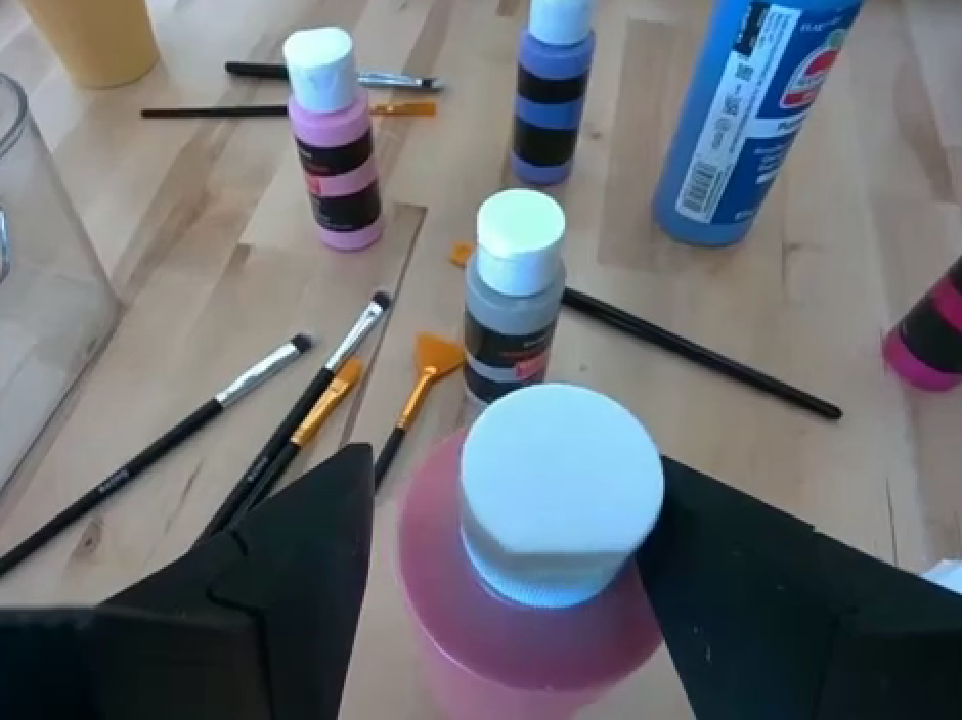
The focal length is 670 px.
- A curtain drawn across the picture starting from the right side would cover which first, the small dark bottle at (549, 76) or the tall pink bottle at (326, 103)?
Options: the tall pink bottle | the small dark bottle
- the small dark bottle
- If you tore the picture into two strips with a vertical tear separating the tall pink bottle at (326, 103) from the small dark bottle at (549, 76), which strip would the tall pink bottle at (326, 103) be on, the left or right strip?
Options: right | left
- left
